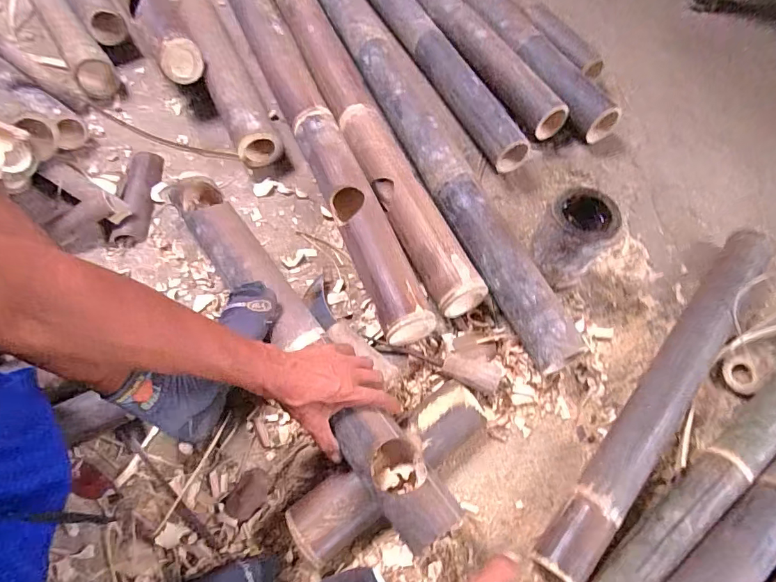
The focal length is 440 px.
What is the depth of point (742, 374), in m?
0.639
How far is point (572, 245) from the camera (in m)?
0.620
